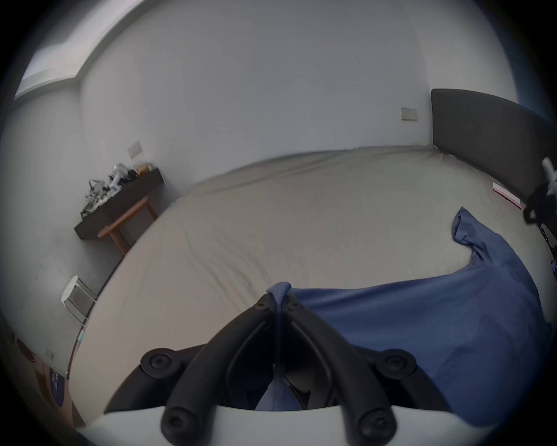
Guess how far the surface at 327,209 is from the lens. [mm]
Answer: About 472 mm
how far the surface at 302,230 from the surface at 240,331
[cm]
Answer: About 36.4 cm
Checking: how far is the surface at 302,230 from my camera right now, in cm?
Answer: About 42.1 cm
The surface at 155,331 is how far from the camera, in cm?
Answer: About 24.1 cm
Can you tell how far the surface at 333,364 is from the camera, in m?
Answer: About 0.045 m
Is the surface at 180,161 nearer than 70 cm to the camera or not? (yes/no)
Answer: No
